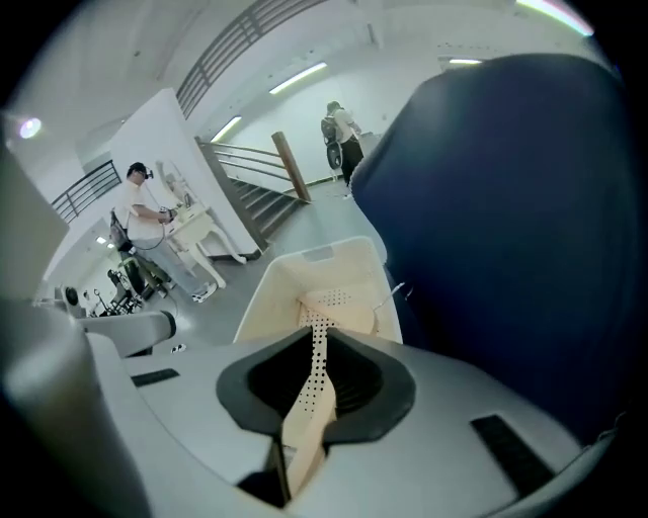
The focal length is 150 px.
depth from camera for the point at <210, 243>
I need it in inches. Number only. 72.4
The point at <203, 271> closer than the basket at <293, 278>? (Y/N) N
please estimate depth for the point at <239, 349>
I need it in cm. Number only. 7.1
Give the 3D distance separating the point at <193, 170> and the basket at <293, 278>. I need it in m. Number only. 1.555
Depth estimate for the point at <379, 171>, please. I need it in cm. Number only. 23.9
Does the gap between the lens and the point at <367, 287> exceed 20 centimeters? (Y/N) Y
